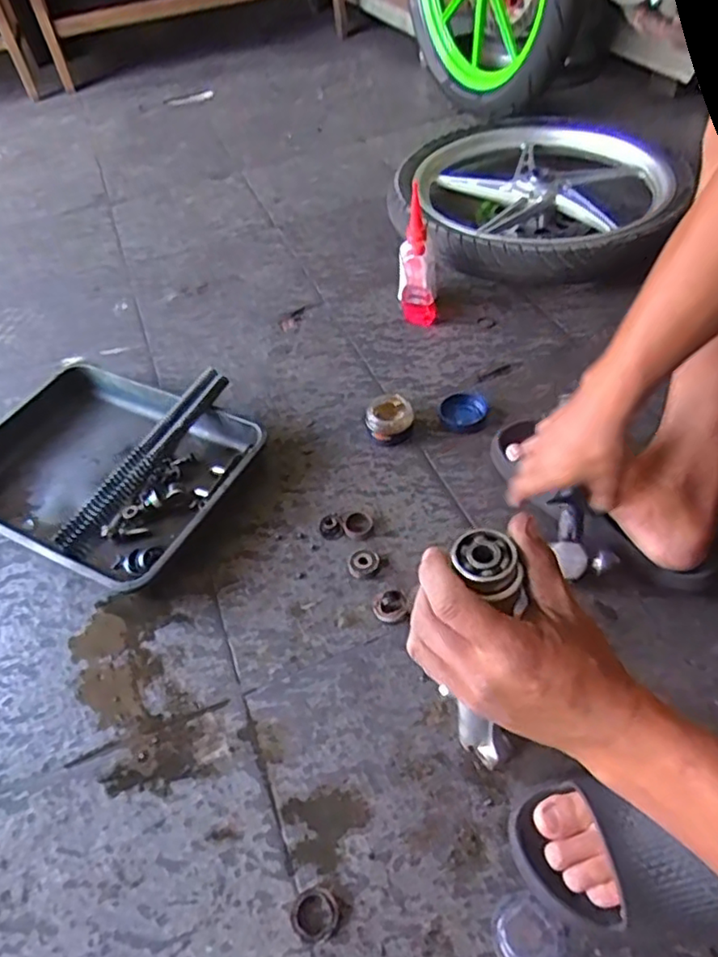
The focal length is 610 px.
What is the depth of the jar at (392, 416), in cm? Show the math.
Opposite edges: (389, 394), (389, 445)
Actual size: about 6.8 cm
Apparent size = 445 - 394 = 51 px
Distance from the camera = focal length * actual size / apparent size = 610 * 6.8 / 51 = 81.3 cm
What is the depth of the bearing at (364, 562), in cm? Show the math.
Opposite edges: (348, 564), (380, 564)
Actual size: about 3.6 cm
Apparent size = 380 - 348 = 32 px
Distance from the camera = focal length * actual size / apparent size = 610 * 3.6 / 32 = 68.6 cm
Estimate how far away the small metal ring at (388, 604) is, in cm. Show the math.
Opposite edges: (372, 607), (408, 607)
Actual size: about 3.8 cm
Apparent size = 408 - 372 = 36 px
Distance from the camera = focal length * actual size / apparent size = 610 * 3.8 / 36 = 64.4 cm
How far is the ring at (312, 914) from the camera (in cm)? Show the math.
Opposite edges: (315, 885), (315, 944)
Actual size: about 4.6 cm
Apparent size = 944 - 885 = 59 px
Distance from the camera = focal length * actual size / apparent size = 610 * 4.6 / 59 = 47.6 cm
